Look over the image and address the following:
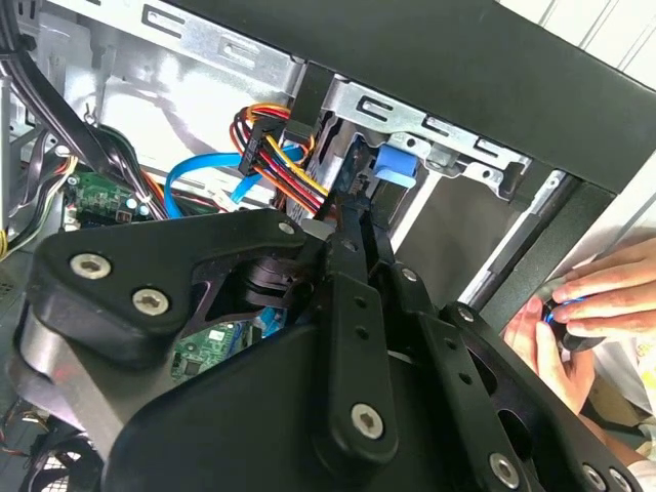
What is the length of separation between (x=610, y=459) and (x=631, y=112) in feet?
0.385

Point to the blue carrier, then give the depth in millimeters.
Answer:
(395, 164), 161 millimeters

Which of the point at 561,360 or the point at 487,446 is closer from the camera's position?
the point at 487,446

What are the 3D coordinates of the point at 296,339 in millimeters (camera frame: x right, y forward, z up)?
(-6, 82, -19)

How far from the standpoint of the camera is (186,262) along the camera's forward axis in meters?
0.081

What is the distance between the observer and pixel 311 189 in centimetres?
16.6

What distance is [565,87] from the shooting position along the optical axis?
0.440 feet

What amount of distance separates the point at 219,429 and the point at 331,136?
16.2cm

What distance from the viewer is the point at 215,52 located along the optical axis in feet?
0.401

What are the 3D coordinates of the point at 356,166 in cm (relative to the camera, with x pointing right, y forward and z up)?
(1.2, 16.8, 3.2)

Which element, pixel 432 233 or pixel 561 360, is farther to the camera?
pixel 561 360

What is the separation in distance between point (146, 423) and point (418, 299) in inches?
3.11

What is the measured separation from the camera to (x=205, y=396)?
0.208 ft

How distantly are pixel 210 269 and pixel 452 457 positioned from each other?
60mm

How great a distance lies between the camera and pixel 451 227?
25.1cm

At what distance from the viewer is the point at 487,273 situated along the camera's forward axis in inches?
7.18

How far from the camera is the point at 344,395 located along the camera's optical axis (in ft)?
0.214

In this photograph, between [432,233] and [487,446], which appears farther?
[432,233]
